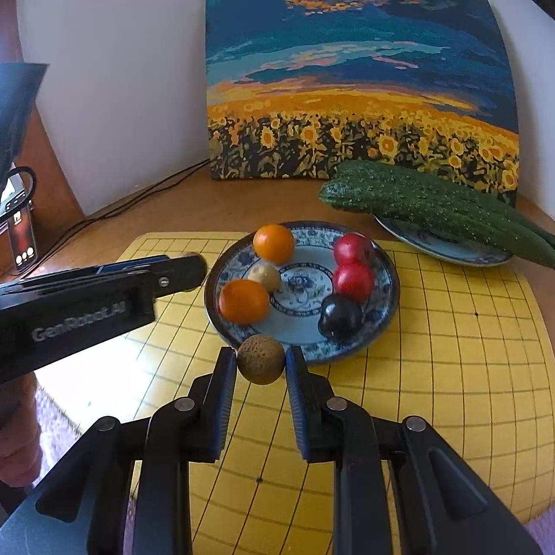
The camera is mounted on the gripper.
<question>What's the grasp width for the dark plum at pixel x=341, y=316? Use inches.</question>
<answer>About 1.1 inches, judging by the image.</answer>
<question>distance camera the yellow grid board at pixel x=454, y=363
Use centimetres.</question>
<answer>Close to 13.7 centimetres.</answer>
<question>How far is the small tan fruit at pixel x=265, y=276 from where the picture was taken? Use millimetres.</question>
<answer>The small tan fruit at pixel x=265, y=276 sits about 188 millimetres away.</answer>
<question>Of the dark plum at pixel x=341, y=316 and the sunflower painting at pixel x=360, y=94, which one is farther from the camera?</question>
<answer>The sunflower painting is more distant.</answer>
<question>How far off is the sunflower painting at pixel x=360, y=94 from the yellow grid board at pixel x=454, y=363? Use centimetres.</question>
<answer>Straight line: 33.5 centimetres.</answer>
